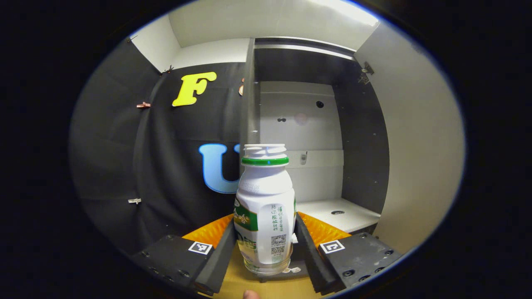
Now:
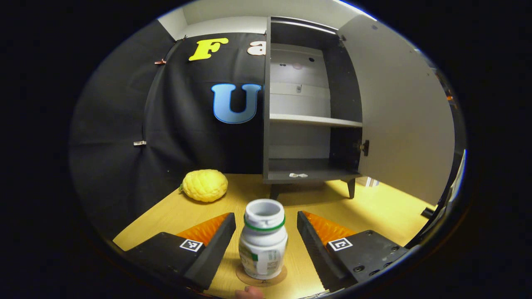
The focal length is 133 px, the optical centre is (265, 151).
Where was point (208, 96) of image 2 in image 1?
[197, 159]
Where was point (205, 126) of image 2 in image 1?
[197, 192]
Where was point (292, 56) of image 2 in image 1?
[293, 102]
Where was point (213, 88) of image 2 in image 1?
[201, 149]
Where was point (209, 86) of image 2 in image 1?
[196, 146]
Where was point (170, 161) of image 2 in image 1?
[167, 219]
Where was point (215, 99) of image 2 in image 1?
[204, 163]
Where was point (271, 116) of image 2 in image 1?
hidden
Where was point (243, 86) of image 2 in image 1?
[236, 147]
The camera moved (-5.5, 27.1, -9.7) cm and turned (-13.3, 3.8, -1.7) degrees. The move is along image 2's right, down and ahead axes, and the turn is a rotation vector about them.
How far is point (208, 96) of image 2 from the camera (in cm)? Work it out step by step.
Same point in image 1: (197, 159)
Lens distortion: too large to triangulate
Depth ≈ 69.4 cm
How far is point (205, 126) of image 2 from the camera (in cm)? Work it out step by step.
Same point in image 1: (197, 192)
Lens distortion: too large to triangulate
Depth ≈ 72.1 cm
